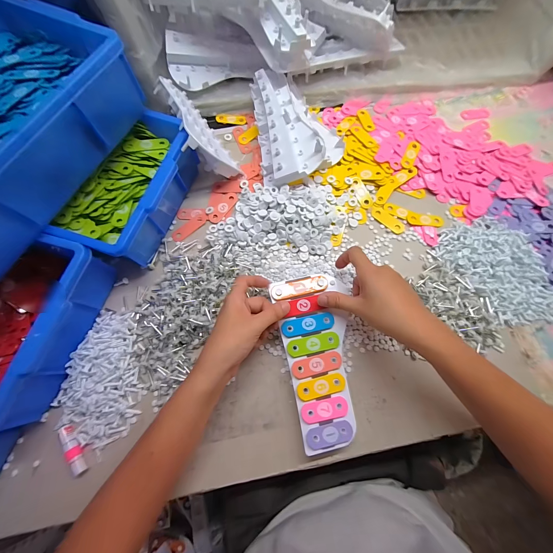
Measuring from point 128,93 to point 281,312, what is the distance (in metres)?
0.394

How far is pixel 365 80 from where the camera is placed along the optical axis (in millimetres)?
512

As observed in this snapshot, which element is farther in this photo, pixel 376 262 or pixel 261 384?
pixel 376 262

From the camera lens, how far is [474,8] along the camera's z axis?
58.2 cm

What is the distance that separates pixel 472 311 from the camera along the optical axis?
15.04 inches

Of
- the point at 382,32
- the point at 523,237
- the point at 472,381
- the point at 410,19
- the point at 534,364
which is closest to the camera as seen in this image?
the point at 472,381

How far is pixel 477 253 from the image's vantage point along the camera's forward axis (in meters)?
0.408

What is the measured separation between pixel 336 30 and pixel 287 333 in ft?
2.020

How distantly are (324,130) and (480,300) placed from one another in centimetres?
40.7

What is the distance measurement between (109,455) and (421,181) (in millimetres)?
670

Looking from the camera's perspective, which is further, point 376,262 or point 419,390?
point 376,262

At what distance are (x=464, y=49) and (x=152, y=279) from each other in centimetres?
81.9

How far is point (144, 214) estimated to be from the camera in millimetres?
359

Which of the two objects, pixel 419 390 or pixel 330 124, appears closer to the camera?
pixel 419 390

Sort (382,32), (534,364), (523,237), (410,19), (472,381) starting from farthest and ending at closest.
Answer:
(410,19)
(382,32)
(523,237)
(534,364)
(472,381)

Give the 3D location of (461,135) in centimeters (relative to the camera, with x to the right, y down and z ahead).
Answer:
(37.3, -28.5, 50.0)

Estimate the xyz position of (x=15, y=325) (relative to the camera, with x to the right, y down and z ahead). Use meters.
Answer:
(-0.398, 0.074, 0.377)

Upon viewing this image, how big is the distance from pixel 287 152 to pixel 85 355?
1.460ft

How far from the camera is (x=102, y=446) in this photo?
343mm

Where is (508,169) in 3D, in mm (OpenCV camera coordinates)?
(433, -200, 463)

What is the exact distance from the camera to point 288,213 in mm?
414

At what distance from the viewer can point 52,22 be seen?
13.09 inches

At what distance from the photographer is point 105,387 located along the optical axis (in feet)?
1.155
